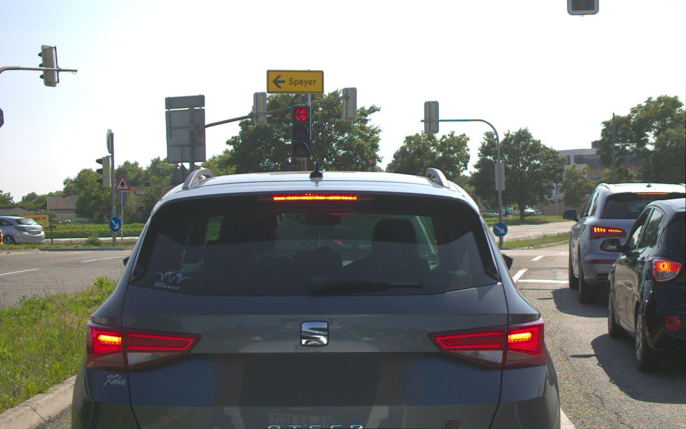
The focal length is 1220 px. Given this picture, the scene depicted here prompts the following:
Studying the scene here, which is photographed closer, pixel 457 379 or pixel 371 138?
pixel 457 379

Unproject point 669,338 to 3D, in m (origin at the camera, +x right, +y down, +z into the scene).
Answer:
(2.66, 1.03, 9.93)

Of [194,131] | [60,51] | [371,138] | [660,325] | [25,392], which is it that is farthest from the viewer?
[371,138]

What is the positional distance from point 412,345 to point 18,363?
650cm

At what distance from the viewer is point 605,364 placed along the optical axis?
430 inches

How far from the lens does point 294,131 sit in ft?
220

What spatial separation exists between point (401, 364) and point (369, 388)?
0.16m

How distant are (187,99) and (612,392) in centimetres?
4476

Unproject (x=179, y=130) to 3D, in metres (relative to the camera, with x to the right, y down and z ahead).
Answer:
(-7.00, -3.42, 53.02)

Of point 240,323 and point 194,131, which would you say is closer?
point 240,323

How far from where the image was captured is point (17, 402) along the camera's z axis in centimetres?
811

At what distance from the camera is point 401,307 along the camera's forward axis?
3999 millimetres

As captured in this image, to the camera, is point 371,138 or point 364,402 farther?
point 371,138

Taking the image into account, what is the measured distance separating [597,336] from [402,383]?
31.1 feet

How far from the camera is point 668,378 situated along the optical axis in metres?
10.2

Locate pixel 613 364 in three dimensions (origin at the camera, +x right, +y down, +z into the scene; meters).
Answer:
(2.44, 1.37, 10.94)

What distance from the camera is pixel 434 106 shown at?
51.4 metres

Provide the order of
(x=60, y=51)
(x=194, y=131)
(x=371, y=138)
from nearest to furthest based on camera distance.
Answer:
1. (x=60, y=51)
2. (x=194, y=131)
3. (x=371, y=138)

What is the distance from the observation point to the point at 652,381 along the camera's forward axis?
9960 millimetres

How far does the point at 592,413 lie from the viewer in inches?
333

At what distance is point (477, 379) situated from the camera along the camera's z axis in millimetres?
4001

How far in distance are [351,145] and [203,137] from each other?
21.3m

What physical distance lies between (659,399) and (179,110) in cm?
4474
